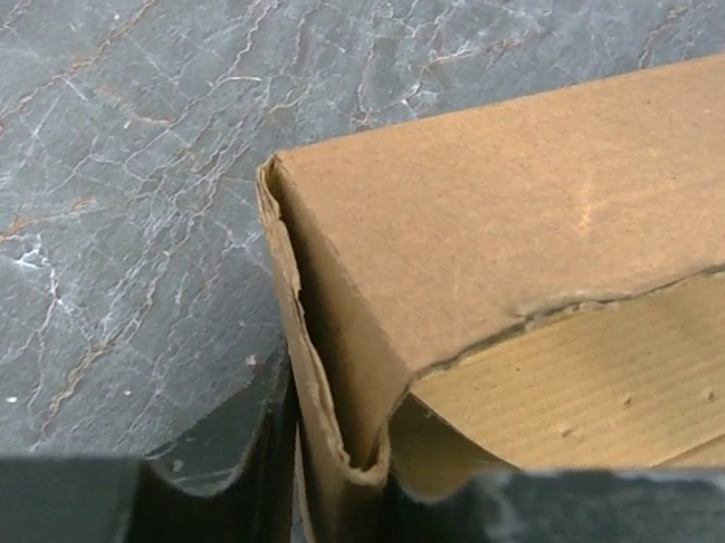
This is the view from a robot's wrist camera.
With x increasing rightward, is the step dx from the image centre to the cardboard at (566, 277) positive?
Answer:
Yes.
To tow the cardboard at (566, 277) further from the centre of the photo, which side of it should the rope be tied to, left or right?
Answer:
Right.
